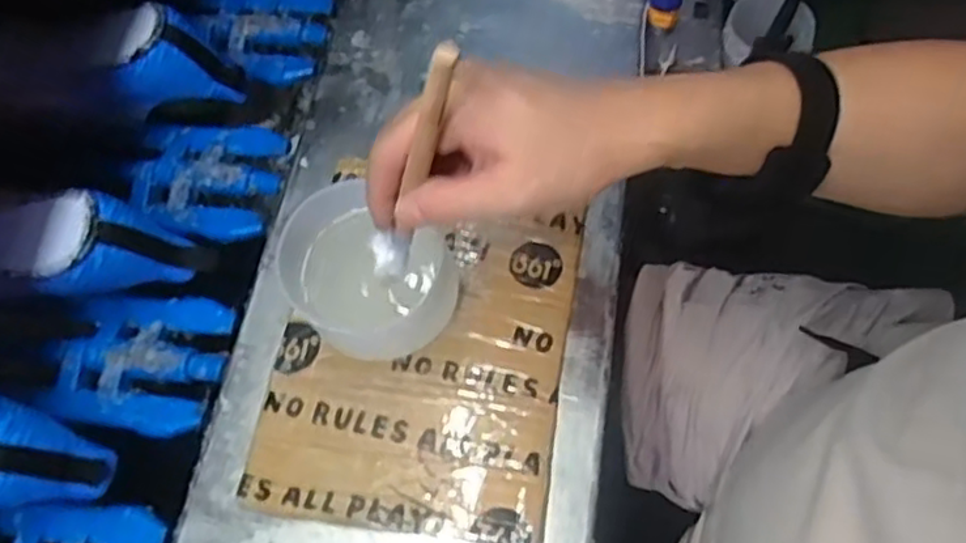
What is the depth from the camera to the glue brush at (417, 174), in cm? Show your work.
Edges: (444, 42), (383, 278)
Physical span across the line of sight ≈ 11.5 cm
Span in pixels = √((444 - 383)² + (278 - 42)²) = 244 px
Focal length ≈ 790 px
Depth = focal length × physical span / span in pixels = 790 × 11.5 / 244 = 37.2 cm
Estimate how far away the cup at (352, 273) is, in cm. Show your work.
Edges: (279, 269), (459, 270)
Physical span across the line of sight ≈ 10.9 cm
Span in pixels = √((459 - 279)² + (270 - 269)²) = 180 px
Depth = focal length × physical span / span in pixels = 790 × 10.9 / 180 = 47.8 cm
